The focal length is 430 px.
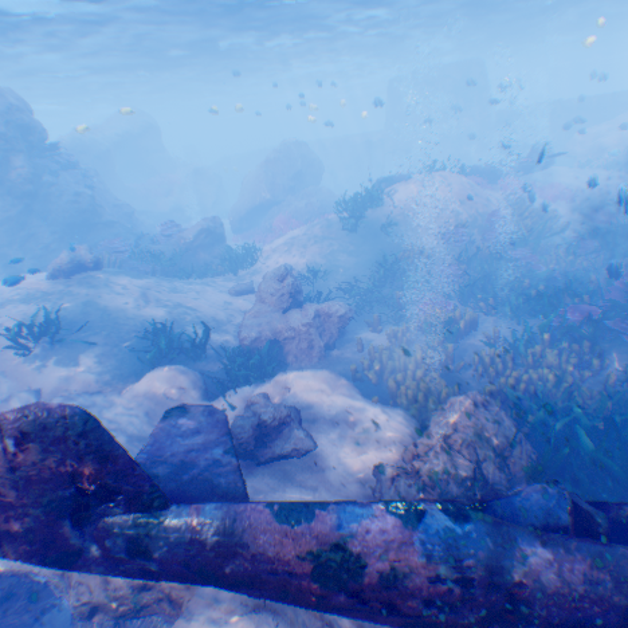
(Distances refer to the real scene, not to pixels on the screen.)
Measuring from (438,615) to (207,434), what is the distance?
11.5 ft

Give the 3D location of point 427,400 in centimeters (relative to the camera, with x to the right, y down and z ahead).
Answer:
(235, 180, 914)

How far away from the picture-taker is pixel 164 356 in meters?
11.4

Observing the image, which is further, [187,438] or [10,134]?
[10,134]

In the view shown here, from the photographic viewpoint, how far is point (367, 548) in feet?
14.4

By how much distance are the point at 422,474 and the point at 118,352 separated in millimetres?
8830

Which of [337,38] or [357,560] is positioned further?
[337,38]

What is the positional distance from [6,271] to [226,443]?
18.9 meters

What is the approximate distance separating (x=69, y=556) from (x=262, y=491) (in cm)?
300

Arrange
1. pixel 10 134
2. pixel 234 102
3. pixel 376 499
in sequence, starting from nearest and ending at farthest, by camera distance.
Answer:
pixel 376 499
pixel 10 134
pixel 234 102

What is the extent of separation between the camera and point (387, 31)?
105 ft

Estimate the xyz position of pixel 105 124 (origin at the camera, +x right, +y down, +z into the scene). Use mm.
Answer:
(-19144, -17390, 38005)

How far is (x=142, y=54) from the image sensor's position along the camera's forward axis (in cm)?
2906

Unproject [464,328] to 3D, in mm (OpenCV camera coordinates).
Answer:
(4245, 385, 12386)

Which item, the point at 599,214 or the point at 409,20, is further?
the point at 409,20

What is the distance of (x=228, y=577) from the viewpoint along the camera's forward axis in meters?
4.49

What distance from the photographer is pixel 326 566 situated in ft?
14.4

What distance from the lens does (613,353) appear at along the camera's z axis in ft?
34.7

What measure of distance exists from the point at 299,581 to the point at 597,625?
2890 mm

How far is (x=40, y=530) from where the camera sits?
172 inches

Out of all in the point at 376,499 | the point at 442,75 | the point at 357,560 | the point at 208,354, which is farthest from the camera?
the point at 442,75

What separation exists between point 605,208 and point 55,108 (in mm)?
54998

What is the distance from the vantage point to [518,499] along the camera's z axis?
4.62 meters
